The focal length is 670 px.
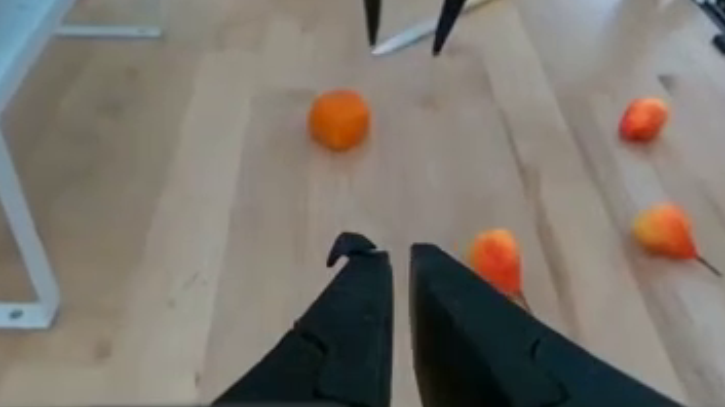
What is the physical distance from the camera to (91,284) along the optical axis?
0.362 meters

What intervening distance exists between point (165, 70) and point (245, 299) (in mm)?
246

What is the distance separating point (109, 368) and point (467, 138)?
28.1 centimetres

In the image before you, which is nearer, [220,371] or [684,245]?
[220,371]

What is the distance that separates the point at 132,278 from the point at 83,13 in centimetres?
33.1

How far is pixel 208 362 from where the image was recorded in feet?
1.087

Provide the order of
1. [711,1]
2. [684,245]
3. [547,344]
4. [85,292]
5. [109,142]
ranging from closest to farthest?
[547,344], [85,292], [684,245], [109,142], [711,1]

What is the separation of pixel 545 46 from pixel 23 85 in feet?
1.424

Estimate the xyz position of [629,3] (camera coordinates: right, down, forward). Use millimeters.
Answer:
(263, -198, 652)

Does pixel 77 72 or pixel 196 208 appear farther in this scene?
pixel 77 72

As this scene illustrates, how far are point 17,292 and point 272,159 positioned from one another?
176mm

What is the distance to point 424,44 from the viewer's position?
1.880 feet

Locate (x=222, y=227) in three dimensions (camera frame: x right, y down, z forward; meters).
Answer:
(-0.085, 0.014, 0.401)

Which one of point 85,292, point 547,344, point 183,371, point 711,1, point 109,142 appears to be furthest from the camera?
point 711,1

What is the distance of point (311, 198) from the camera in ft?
1.390

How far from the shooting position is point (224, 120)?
1.570ft

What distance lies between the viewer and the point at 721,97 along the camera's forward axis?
533 mm

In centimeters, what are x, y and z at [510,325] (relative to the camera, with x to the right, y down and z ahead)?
(1.7, 1.4, 7.7)

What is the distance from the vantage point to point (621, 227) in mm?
417

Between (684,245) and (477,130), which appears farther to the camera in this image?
(477,130)

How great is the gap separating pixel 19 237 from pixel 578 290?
0.290 m

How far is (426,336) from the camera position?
0.092 m

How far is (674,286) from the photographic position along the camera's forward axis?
0.384m
